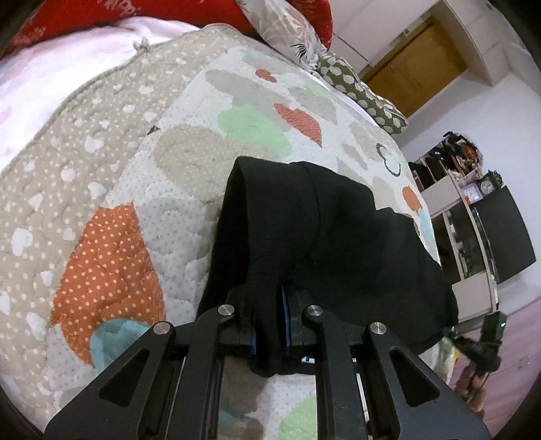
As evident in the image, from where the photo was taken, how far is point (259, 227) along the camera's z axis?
10.8cm

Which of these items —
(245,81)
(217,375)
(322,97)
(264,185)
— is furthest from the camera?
(322,97)

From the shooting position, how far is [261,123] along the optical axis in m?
0.235

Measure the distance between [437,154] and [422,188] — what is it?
0.457 m

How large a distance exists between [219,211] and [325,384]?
130 mm

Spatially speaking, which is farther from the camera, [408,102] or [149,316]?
[408,102]

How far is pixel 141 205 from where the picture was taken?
11.9cm

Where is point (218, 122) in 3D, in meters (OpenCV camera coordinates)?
(-0.051, -0.104, 0.196)

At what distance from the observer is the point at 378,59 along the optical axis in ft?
5.844

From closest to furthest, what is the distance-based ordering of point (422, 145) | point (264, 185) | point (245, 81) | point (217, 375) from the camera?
point (217, 375) → point (264, 185) → point (245, 81) → point (422, 145)

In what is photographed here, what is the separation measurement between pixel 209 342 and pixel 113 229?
8.9 cm

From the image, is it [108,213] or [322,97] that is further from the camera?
[322,97]

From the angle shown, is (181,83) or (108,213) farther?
(181,83)

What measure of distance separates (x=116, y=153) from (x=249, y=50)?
407mm

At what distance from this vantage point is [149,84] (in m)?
0.164

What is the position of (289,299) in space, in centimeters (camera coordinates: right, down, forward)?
(1.0, 3.5, 8.9)

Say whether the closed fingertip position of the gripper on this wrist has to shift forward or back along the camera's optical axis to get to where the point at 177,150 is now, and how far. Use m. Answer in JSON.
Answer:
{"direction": "forward", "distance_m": 0.024}

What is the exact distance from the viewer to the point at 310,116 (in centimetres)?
32.3

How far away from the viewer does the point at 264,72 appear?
32.0 cm

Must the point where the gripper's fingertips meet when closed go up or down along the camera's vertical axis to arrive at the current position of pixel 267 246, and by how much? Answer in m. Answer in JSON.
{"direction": "up", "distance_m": 0.022}

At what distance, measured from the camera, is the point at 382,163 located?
0.425 m

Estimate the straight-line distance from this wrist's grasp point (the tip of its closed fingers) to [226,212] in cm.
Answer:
4.9

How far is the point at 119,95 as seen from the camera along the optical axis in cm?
13.8

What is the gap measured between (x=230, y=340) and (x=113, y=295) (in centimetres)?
6.9

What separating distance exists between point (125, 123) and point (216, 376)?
192mm

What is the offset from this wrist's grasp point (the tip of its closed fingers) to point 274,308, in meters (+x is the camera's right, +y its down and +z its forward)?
(0.003, 0.006, -0.040)

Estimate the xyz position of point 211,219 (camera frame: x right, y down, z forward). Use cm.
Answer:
(-4.0, -0.1, 14.4)
